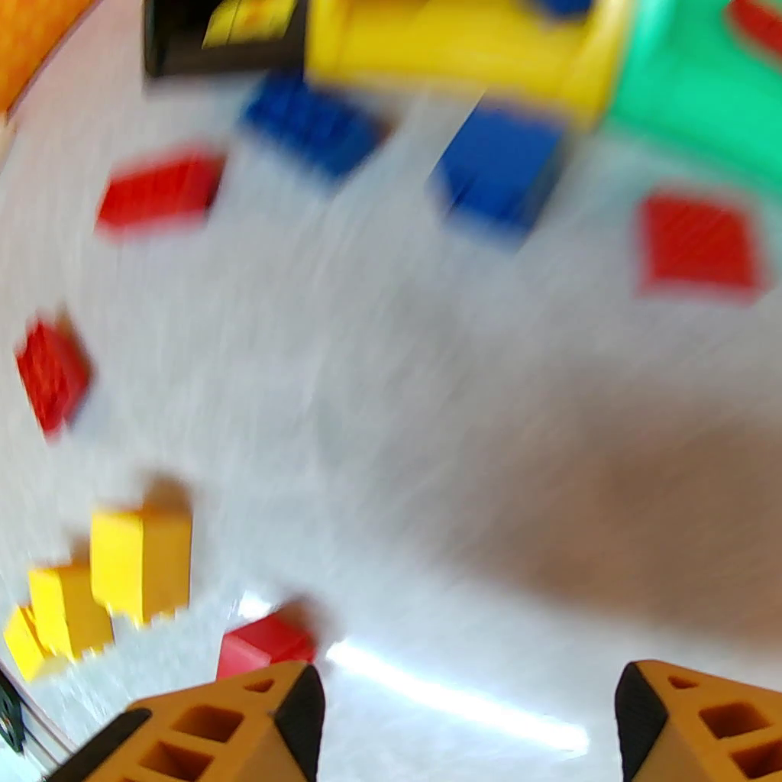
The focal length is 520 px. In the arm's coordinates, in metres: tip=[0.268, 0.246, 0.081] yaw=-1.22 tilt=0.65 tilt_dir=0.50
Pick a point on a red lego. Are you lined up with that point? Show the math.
Red lego: pixel (175, 189)
Going straight down, the gripper lands at: (488, 601)
Offset right in the image ≈ -0.133 m
Offset up in the image ≈ 0.165 m
Image right, in the arm's axes = (cos(yaw), sin(yaw)) = (cos(-1.22), sin(-1.22)) = (0.344, -0.939)
Image up, in the arm's axes = (-sin(yaw), cos(yaw)) = (0.939, 0.344)
Move = offset right × image right + offset up × image up = -0.133 × (0.344, -0.939) + 0.165 × (0.939, 0.344) = (0.109, 0.182) m
New position = tip + move = (0.268, 0.246) + (0.109, 0.182) = (0.377, 0.428) m
Distance to move = √(0.109² + 0.182²) = 0.212 m
Lined up (within 0.02 m)? 0.212 ≥ 0.02, so no
